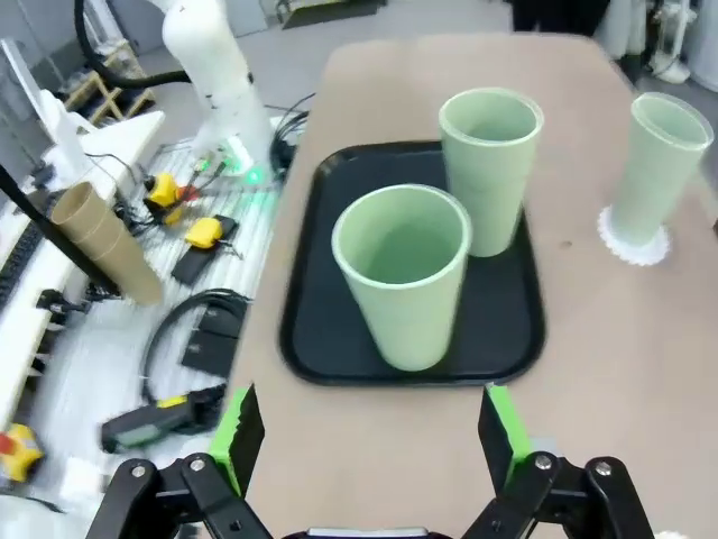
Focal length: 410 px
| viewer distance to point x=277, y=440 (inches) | 14.0 |
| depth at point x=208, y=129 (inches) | 29.5 |
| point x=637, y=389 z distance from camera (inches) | 12.3 |
